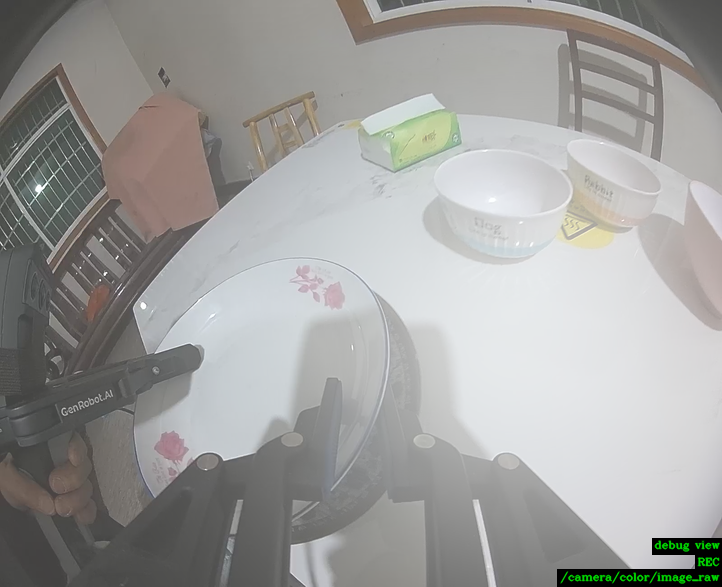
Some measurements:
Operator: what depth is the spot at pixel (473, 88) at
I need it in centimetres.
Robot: About 72.5 centimeters.
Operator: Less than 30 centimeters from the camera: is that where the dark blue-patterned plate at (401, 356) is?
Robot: Yes.
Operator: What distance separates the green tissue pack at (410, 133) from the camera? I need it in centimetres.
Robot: About 31.2 centimeters.
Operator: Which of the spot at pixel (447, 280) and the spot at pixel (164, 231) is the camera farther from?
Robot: The spot at pixel (164, 231).
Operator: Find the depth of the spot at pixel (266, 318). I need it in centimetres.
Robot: About 17.9 centimeters.
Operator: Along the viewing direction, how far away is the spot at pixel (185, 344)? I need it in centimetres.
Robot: About 16.7 centimeters.
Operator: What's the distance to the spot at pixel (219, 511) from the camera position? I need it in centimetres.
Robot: About 5.1 centimeters.
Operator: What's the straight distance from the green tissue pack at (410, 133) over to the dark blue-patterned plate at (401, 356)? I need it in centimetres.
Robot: About 31.3 centimeters.
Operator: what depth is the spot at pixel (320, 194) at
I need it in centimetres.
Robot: About 37.6 centimeters.
